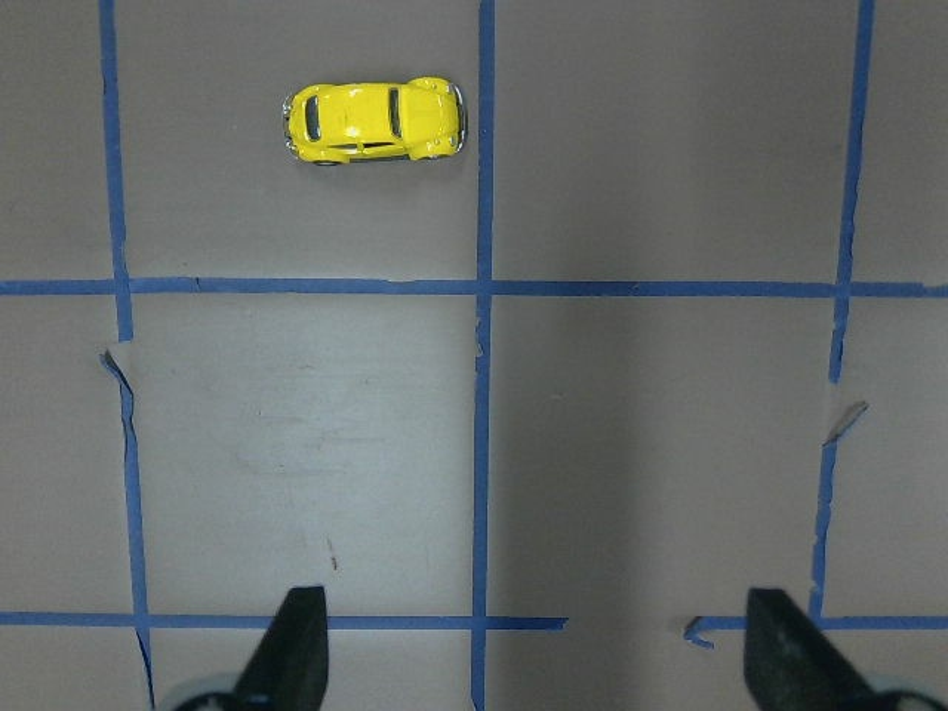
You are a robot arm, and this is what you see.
The physical length of the car @ (x=336, y=125) comes to roughly 113 millimetres.
Looking through the camera, the car @ (x=336, y=125) is about 416 millimetres away.
